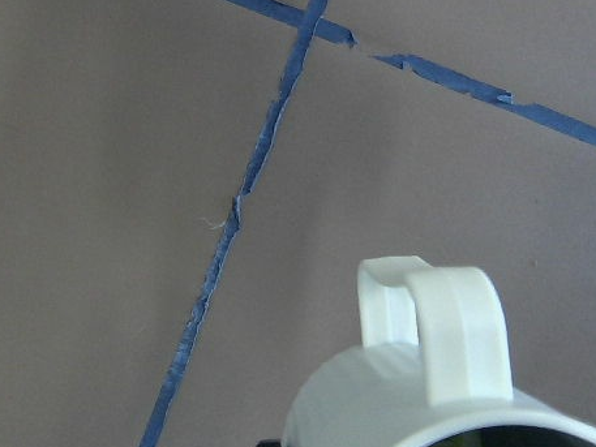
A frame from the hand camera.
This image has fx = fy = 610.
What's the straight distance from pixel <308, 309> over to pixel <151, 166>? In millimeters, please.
My estimate is 128 millimeters.
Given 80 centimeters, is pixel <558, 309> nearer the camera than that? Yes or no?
yes
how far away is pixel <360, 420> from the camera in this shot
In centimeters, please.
15.3 centimeters or so.
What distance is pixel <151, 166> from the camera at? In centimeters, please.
Looks like 34.6 centimeters.
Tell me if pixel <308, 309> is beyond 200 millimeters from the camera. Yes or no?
yes
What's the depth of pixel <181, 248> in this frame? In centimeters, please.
About 35.7 centimeters from the camera.
